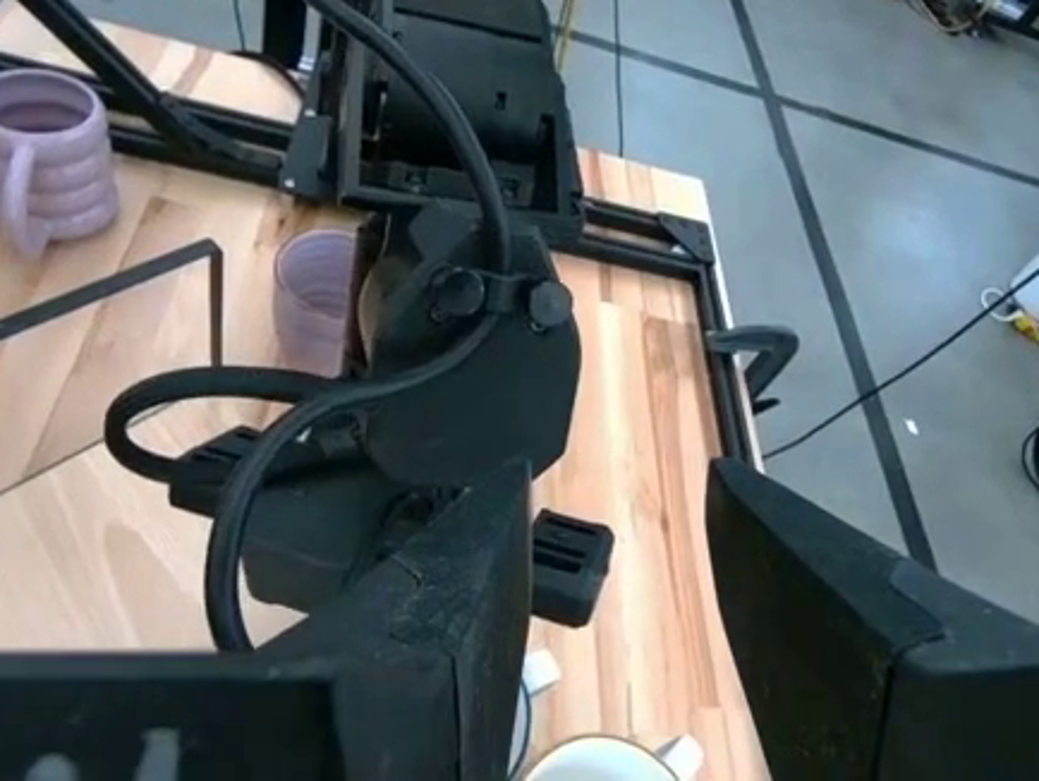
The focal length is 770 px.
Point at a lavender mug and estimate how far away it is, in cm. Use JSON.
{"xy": [37, 118], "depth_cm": 57.0}
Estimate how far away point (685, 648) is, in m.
0.578
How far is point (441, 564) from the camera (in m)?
0.072
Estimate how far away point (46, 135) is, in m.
0.536
